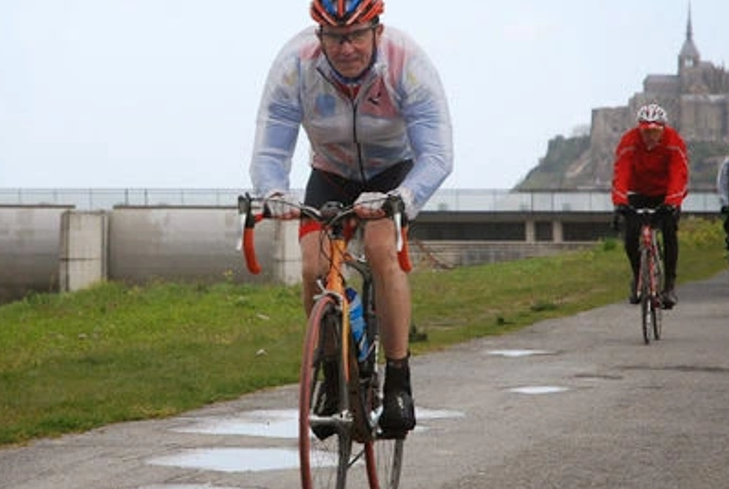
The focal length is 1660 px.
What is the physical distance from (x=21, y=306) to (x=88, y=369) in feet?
64.4

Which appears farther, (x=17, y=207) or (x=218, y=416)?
(x=17, y=207)

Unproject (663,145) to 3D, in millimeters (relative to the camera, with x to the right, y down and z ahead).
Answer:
(3019, -999, 16862)

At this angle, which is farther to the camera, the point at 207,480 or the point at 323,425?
the point at 207,480

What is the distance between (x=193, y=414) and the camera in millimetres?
11491

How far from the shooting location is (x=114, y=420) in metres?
11.2

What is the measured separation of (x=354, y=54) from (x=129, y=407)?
5.32 metres

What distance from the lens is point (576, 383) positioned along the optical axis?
43.1 ft

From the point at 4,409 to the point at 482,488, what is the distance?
16.8 ft

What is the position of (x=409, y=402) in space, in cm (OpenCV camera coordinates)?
(20, 70, 740)

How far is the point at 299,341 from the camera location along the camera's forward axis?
18.0 meters

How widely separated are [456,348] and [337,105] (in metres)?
9.62

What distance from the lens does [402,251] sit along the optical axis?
7039 millimetres

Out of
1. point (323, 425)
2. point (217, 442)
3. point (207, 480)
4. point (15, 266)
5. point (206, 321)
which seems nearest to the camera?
point (323, 425)

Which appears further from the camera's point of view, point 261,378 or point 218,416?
point 261,378

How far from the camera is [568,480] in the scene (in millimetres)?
8238

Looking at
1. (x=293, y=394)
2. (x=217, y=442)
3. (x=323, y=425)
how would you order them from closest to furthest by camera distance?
(x=323, y=425)
(x=217, y=442)
(x=293, y=394)

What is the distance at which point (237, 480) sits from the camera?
8.24 metres

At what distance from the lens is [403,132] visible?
7.58 m

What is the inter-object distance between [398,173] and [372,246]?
0.62m

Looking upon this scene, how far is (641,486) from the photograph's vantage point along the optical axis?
809 cm

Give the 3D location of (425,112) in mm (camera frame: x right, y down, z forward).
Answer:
(273, -586, 7386)

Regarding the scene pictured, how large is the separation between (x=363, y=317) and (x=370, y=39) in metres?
1.22
